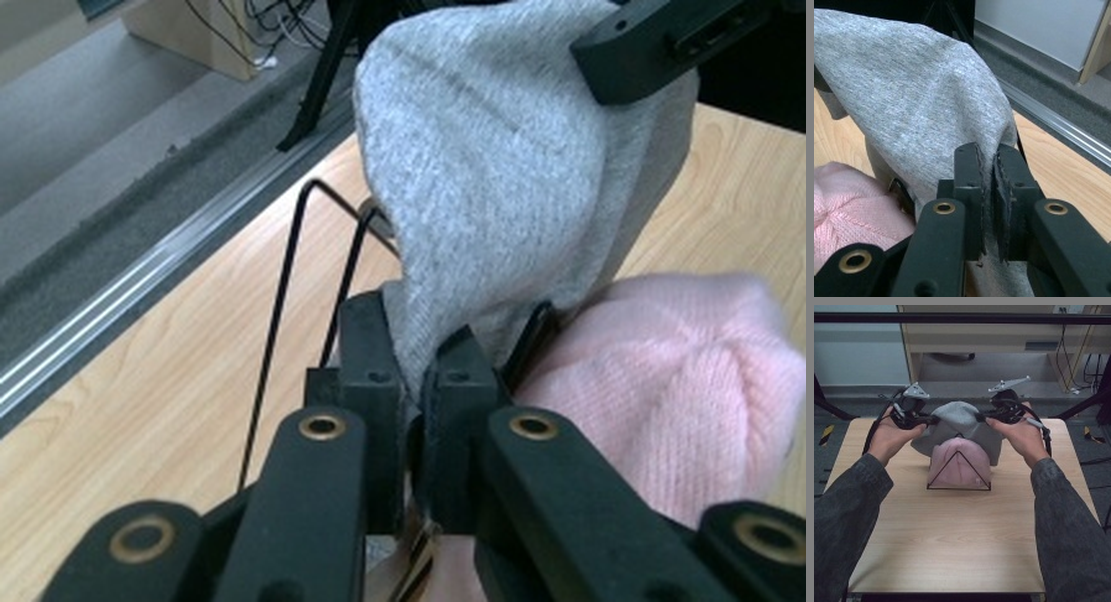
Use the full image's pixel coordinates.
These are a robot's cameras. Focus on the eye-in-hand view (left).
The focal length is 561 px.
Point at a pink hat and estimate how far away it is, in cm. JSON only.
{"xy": [681, 384], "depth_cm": 12.2}
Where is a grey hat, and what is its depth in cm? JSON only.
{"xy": [488, 163], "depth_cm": 9.9}
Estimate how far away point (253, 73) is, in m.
1.579
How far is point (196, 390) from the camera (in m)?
0.356
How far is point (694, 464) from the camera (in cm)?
11.5
